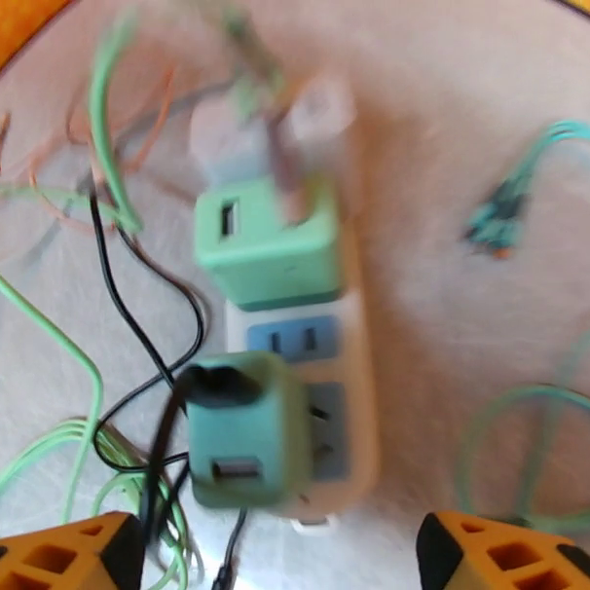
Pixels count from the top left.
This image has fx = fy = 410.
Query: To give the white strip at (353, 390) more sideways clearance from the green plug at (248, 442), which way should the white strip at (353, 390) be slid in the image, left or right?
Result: Right.
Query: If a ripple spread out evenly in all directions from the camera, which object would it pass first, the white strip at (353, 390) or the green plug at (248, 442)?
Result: The green plug.
